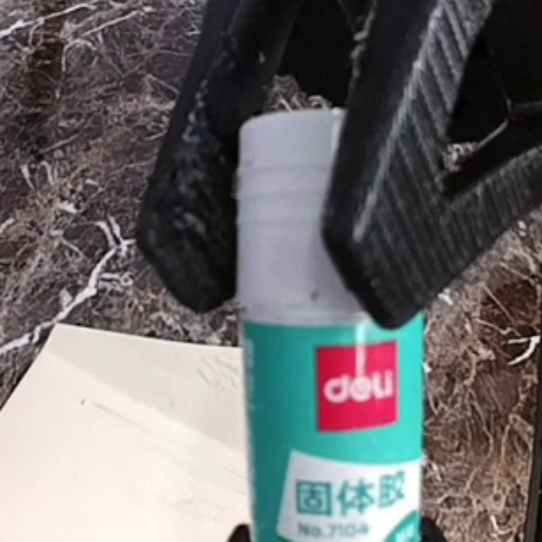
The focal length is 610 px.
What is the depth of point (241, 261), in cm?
7.1
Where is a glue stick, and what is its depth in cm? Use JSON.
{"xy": [333, 380], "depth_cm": 6.5}
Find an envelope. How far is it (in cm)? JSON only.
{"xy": [108, 474], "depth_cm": 28.4}
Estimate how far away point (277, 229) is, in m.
0.07
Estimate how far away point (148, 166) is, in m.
0.45
